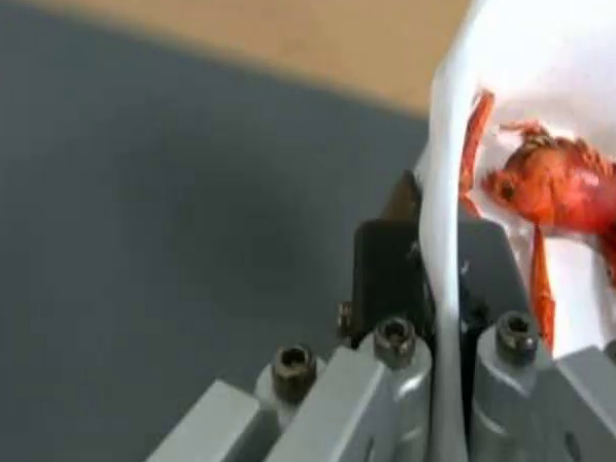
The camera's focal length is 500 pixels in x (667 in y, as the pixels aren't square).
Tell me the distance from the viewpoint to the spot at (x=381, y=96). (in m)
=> 0.479 meters
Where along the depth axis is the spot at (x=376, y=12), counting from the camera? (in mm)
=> 510 millimeters
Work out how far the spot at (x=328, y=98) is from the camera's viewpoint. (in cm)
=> 45.8 centimeters
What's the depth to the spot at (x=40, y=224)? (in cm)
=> 36.4 centimeters
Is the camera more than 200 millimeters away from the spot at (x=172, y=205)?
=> Yes
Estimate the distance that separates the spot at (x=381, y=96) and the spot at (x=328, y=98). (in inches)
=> 2.2 inches
